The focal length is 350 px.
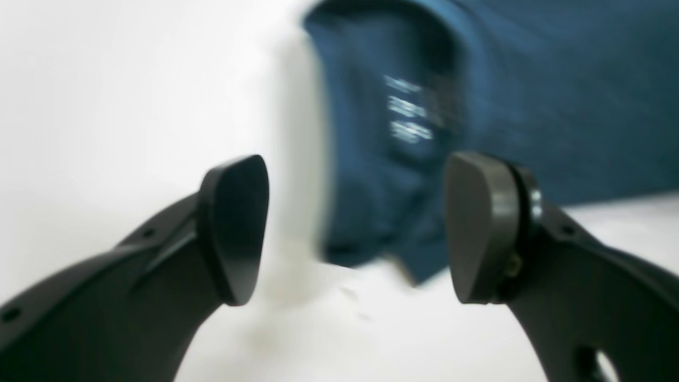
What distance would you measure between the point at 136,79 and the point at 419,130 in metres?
0.222

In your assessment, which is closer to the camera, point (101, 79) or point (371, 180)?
point (371, 180)

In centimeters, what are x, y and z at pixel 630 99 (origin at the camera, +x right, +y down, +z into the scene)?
(16.6, -5.2, 18.7)

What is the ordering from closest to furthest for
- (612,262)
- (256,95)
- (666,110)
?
(612,262) → (666,110) → (256,95)

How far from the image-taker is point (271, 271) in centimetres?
23.6

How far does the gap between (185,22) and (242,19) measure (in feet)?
0.158

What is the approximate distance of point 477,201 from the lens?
0.267 ft

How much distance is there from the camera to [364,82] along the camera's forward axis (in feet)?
0.708

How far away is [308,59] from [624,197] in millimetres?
213

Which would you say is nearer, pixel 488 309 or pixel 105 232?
pixel 488 309

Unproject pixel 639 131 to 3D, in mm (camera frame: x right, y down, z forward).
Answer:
(170, -34, 185)

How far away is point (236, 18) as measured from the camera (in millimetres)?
264

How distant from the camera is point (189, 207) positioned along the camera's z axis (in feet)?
0.294

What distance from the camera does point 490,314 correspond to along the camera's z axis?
0.197m

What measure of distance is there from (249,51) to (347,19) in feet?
0.257

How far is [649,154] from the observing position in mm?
184

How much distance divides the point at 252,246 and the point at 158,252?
0.031 meters

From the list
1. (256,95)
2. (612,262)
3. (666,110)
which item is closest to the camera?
(612,262)

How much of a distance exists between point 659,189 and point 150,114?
0.340 m

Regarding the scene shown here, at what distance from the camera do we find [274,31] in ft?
0.831

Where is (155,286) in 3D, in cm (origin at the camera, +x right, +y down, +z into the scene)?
(-3.7, 1.9, 7.2)

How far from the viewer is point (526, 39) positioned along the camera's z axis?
0.205 m

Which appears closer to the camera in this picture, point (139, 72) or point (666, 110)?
point (666, 110)
